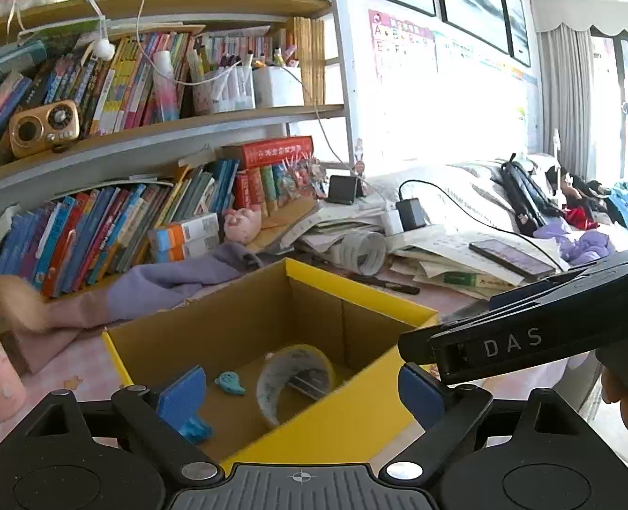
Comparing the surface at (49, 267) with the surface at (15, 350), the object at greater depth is the surface at (49, 267).
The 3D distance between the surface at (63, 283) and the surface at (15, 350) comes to twenty-one centimetres.
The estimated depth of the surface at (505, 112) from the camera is two hundred eleven centimetres.
